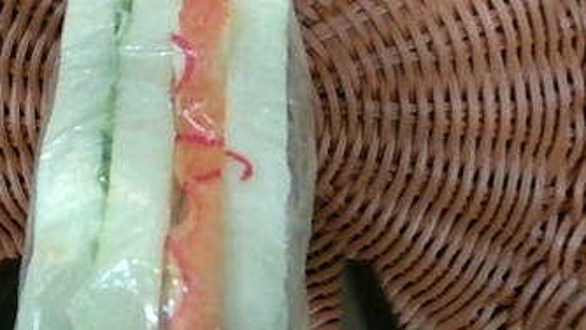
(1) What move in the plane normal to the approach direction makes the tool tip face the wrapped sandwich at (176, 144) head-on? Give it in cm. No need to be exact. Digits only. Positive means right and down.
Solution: 0, -4
